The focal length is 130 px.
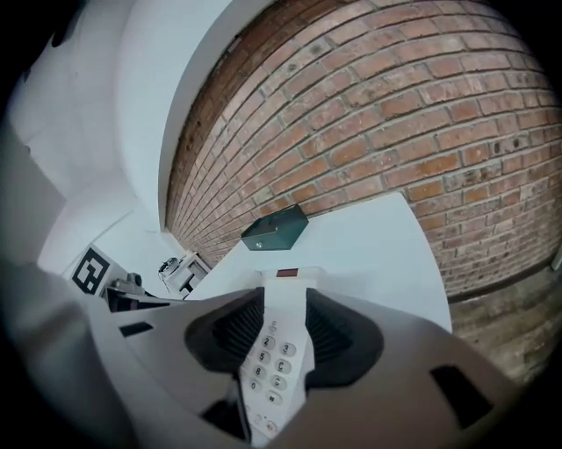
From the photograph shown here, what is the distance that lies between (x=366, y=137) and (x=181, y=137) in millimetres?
905

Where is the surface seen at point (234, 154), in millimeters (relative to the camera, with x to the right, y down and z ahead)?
(-203, -293, 501)

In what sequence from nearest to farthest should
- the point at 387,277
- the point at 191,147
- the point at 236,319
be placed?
the point at 236,319
the point at 387,277
the point at 191,147

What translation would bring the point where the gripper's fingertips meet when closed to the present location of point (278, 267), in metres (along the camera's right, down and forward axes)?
(-0.003, 0.061, 0.241)

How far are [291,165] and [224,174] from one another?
35.7 centimetres

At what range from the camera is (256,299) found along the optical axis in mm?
93

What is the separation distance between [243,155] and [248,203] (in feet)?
0.741

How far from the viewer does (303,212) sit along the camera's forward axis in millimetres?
464

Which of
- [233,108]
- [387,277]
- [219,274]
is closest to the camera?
[387,277]

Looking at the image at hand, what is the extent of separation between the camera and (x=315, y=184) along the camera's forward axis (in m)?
0.423

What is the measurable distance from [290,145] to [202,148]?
0.483 metres

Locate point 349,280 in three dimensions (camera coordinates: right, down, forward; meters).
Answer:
(0.116, 0.097, 0.209)

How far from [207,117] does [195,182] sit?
445mm

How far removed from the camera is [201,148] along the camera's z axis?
0.563 meters

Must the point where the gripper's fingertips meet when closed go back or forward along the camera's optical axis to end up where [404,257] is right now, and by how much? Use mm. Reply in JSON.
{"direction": "forward", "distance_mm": 65}

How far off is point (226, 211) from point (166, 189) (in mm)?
781

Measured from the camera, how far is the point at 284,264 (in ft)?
1.134

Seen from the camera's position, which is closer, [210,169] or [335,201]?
[335,201]

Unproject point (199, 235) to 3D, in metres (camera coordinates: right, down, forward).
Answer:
(-0.869, 0.113, 1.265)

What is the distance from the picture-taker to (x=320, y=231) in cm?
38.3

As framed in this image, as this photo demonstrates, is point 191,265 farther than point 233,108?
Yes

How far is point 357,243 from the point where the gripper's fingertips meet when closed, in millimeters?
231

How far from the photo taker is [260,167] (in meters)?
0.481

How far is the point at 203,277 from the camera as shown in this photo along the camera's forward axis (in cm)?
184.9

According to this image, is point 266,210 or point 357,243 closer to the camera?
point 357,243

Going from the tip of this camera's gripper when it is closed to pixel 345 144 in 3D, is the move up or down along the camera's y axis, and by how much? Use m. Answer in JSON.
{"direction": "up", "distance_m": 0.274}

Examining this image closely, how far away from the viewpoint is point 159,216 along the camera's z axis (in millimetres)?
1347
